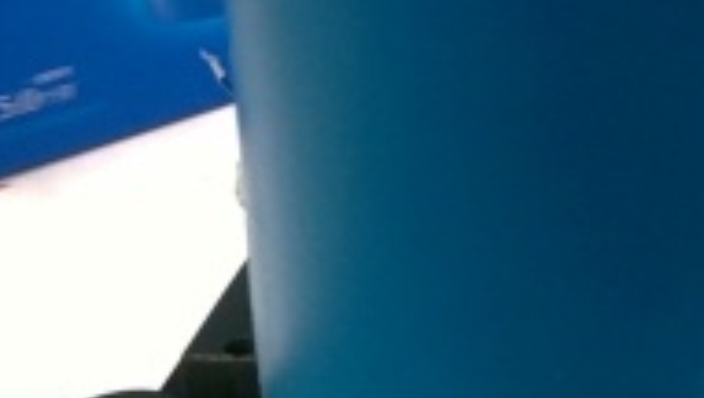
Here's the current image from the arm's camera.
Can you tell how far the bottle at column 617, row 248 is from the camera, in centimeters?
4.3 cm
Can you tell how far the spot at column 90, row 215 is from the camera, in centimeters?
33.9 cm
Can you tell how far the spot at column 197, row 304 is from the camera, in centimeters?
28.0 cm
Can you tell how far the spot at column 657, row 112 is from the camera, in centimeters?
4.0 cm
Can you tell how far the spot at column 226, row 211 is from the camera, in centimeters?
32.7 cm
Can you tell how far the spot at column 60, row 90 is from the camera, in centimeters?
36.8 cm
